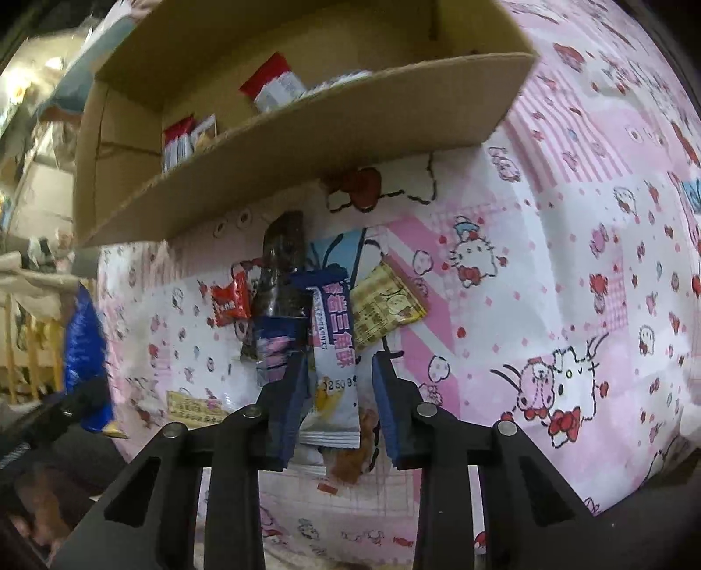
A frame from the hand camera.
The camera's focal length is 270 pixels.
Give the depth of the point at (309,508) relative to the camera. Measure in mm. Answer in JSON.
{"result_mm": 130}
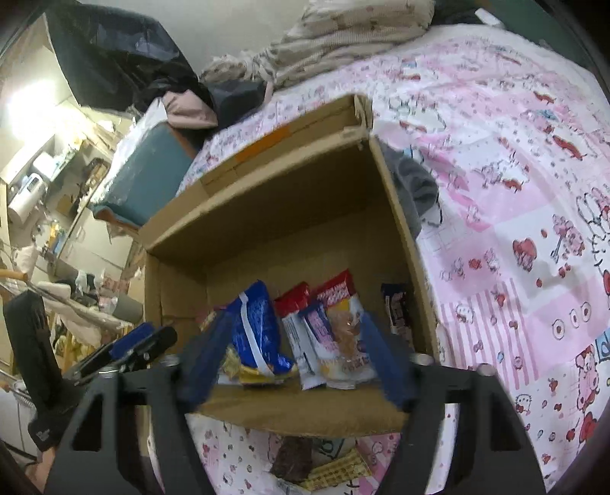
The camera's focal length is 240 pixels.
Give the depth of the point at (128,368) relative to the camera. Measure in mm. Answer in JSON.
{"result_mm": 116}
